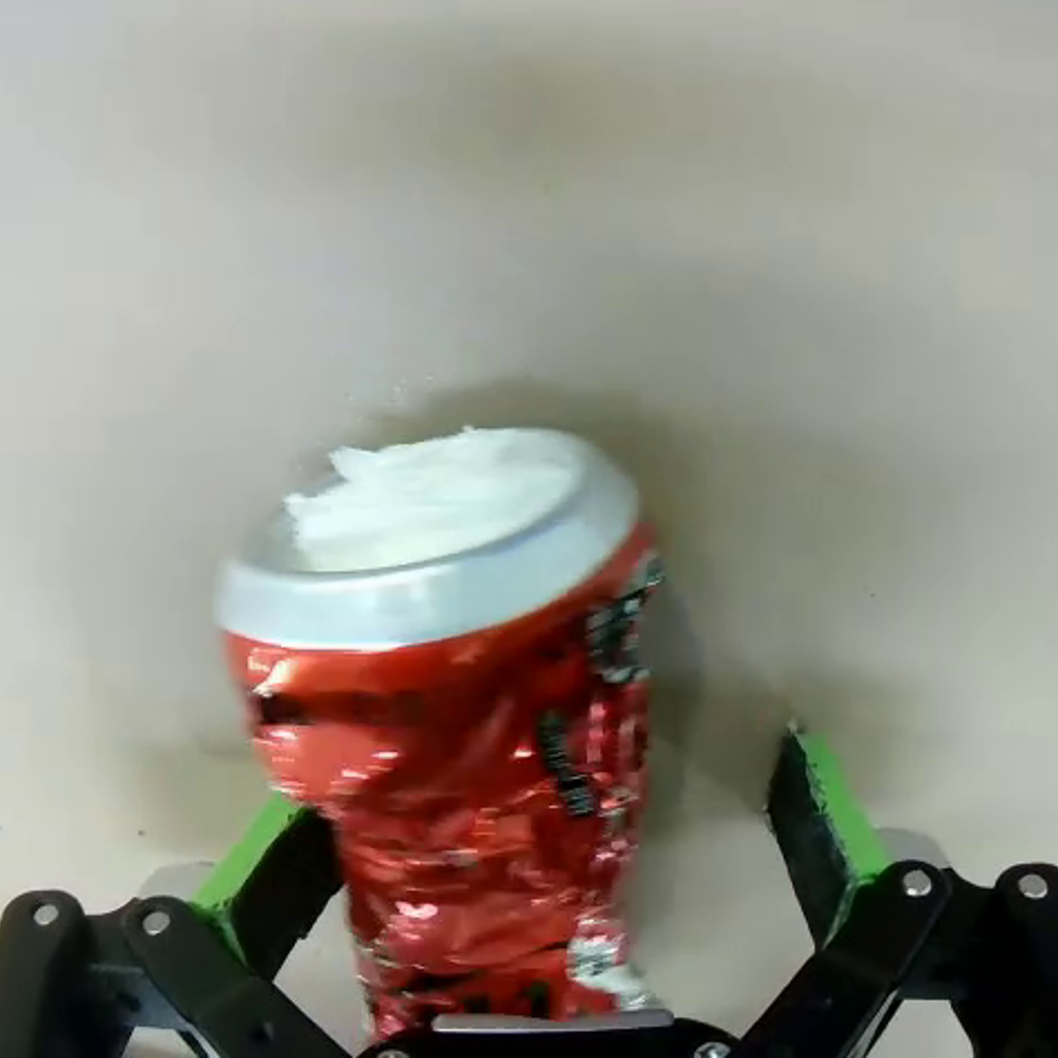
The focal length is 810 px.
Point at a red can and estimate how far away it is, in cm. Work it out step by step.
Pixel: (449, 701)
Edge pixels: (308, 804), (646, 702)
Size in the image = sqrt((646 - 308)^2 + (804 - 702)^2) = 353 px
Physical size: about 4.4 cm
Distance from the camera = focal length * physical size / size in the image = 810 * 4.4 / 353 = 10.1 cm
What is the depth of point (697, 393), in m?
0.120
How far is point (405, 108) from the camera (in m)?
0.104
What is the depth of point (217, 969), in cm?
7.9
